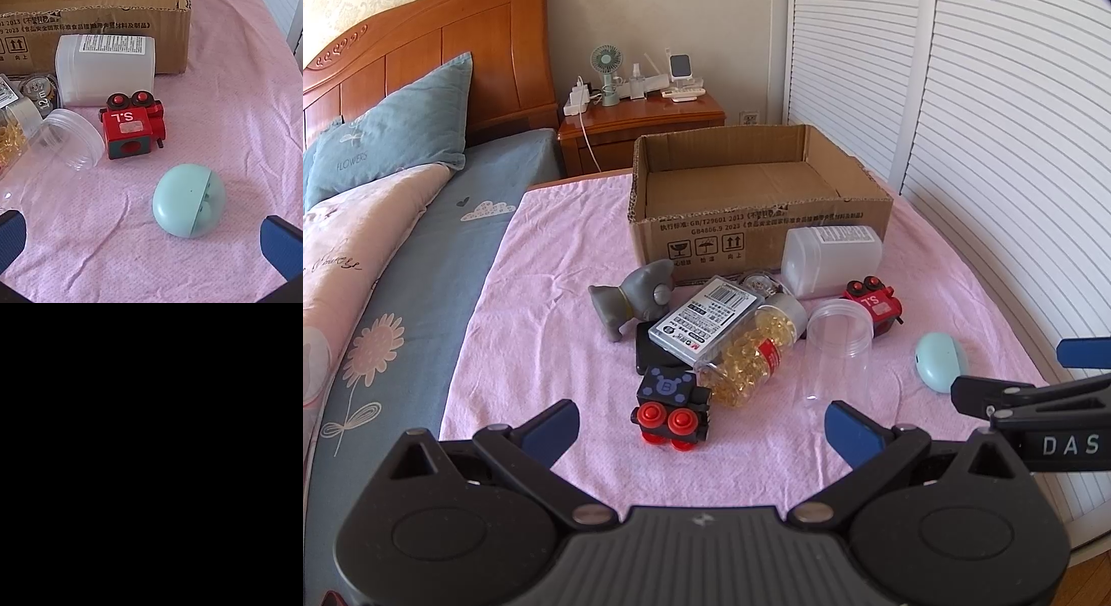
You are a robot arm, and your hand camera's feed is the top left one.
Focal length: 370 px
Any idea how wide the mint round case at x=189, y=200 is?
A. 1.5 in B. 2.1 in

B

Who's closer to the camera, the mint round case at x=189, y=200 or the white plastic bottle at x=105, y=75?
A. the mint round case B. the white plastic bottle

A

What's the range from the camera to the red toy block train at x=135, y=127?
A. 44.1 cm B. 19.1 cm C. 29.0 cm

C

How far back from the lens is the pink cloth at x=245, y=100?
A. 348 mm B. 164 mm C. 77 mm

A

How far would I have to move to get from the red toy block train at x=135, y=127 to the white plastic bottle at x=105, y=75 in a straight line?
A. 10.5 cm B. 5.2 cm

B

